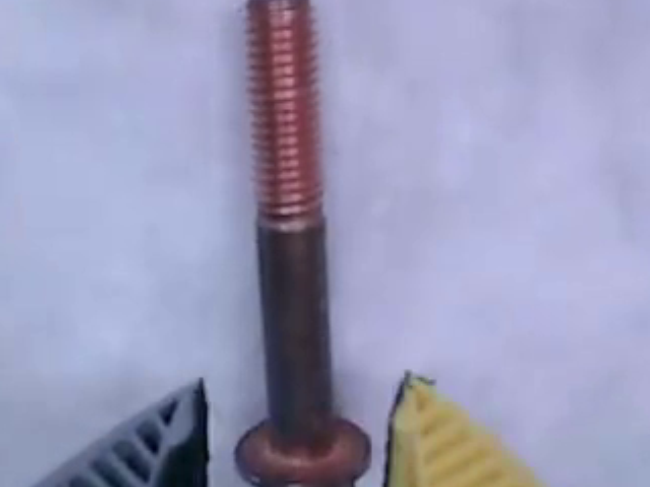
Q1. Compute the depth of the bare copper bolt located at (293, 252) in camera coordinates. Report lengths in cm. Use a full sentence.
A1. From the look of it, the bare copper bolt located at (293, 252) is 12.8 cm from the camera.

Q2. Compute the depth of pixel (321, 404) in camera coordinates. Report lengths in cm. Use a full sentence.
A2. From the look of it, pixel (321, 404) is 13.6 cm from the camera.

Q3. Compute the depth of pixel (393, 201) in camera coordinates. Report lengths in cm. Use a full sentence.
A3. From the look of it, pixel (393, 201) is 13.4 cm from the camera.

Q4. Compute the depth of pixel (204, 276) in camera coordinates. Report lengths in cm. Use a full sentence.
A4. From the look of it, pixel (204, 276) is 13.8 cm from the camera.

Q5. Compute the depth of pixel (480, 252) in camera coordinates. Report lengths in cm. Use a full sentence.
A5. From the look of it, pixel (480, 252) is 13.7 cm from the camera.

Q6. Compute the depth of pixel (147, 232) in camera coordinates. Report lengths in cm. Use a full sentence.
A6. From the look of it, pixel (147, 232) is 13.6 cm from the camera.

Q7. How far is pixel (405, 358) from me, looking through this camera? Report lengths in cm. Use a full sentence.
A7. The camera is separated from pixel (405, 358) by 14.4 cm.

